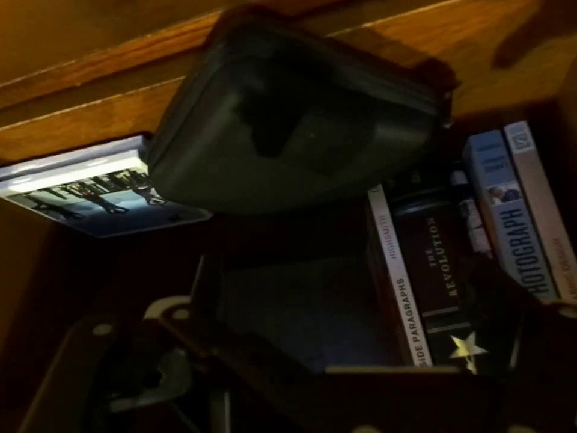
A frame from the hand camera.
Determine whether the open shelf at (64,128) is positioned at a distance of less than 13 cm from the camera. (yes/no)
No
How much farther from the viewer is point (324,328) than point (390,211)? Answer in a sentence.
The depth of point (324,328) minus the depth of point (390,211) comes out to 22.9 cm.
Is point (27,136) located more distant from the camera compared to the case stand upright books at (428,258)? (yes/no)
No
Quick one: depth of point (103,59)? Answer in a sentence.
In camera coordinates, point (103,59) has a depth of 20.8 cm.
If I'm looking through this camera, how far away is point (344,344)? Answer in a sentence.
The camera sees point (344,344) at a depth of 52.9 cm.
Compute the depth of point (248,281) in camera coordinates. Answer in a sentence.
The distance from the camera to point (248,281) is 58.3 cm.
depth of point (53,374)
Answer in a sentence.
By my estimate, point (53,374) is 8.9 cm from the camera.
